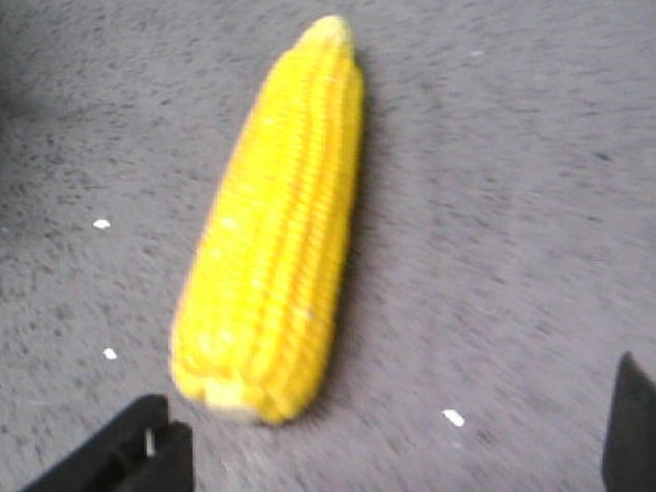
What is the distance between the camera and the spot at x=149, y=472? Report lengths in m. Roughly 0.102 m
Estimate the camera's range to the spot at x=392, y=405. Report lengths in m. Roughly 0.265 m
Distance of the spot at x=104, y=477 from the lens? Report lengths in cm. Roughly 9.1 cm
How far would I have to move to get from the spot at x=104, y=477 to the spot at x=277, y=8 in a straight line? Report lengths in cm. Roughly 33.0 cm
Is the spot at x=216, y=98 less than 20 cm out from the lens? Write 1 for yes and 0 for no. 0
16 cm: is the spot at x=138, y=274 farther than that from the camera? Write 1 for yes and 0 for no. 1
